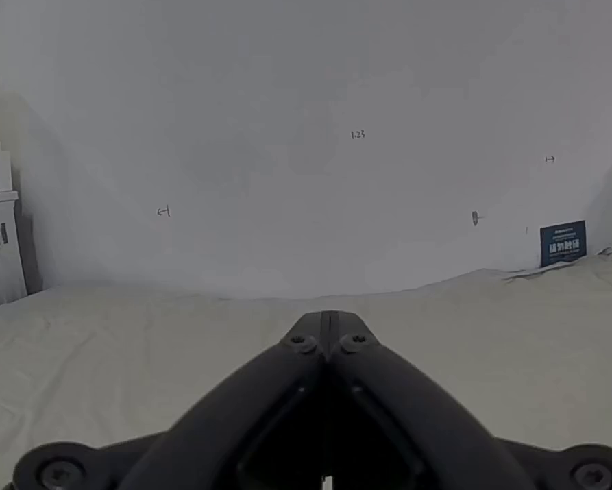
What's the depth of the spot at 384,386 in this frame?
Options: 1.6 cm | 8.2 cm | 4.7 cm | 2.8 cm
8.2 cm
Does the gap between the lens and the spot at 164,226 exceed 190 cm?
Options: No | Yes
No
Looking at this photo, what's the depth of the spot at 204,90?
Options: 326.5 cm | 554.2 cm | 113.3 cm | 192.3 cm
113.3 cm
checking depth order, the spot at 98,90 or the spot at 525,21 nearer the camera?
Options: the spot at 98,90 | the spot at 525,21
the spot at 525,21
